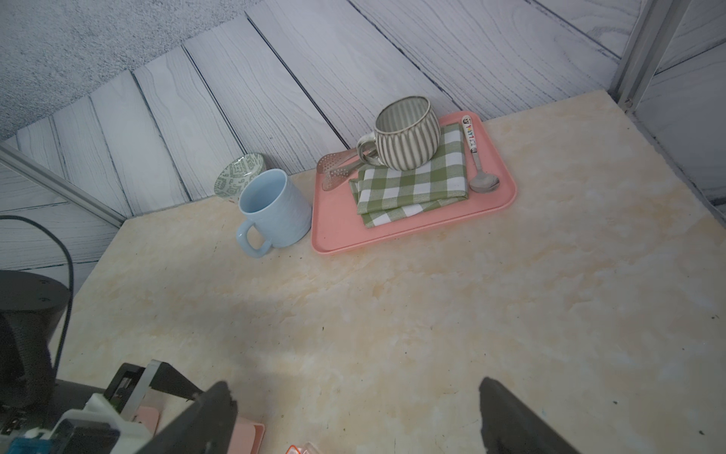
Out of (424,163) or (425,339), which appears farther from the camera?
(424,163)

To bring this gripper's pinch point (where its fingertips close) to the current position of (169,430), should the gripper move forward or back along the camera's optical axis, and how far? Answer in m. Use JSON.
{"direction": "back", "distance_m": 0.026}

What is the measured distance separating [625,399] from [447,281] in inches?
6.73

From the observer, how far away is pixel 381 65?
388 millimetres

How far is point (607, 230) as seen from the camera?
282 mm

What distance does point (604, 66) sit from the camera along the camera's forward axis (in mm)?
349

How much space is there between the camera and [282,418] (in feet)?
0.983

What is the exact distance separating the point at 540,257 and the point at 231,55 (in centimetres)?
51.9

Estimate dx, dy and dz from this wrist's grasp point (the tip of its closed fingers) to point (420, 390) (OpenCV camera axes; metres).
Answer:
(0.065, 0.094, 0.171)

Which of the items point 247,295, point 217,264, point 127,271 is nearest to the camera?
point 247,295

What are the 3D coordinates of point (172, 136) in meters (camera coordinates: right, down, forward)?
(-0.386, -0.204, 0.530)

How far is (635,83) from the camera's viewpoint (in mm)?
338

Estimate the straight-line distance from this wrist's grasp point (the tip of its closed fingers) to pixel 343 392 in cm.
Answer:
22.5

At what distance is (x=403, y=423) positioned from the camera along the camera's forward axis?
0.843ft

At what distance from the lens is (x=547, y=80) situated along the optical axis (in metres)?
0.369

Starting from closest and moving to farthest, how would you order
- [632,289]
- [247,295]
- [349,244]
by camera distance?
1. [632,289]
2. [349,244]
3. [247,295]

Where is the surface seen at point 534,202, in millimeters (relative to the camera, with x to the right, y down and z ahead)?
(226, -46, 325)

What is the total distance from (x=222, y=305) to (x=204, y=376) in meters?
0.100

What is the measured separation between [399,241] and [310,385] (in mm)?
207

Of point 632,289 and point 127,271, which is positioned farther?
point 127,271

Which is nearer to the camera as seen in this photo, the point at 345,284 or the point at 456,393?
the point at 456,393

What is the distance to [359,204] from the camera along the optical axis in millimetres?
405

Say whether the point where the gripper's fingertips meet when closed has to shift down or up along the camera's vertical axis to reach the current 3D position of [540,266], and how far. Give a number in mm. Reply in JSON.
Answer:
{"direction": "up", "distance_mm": 25}

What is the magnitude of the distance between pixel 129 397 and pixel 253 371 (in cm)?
14.3

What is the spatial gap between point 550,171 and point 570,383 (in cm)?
24.4

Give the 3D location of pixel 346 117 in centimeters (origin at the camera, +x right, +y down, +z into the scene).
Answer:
(-2.1, -20.5, 45.3)

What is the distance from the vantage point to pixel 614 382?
0.219 meters
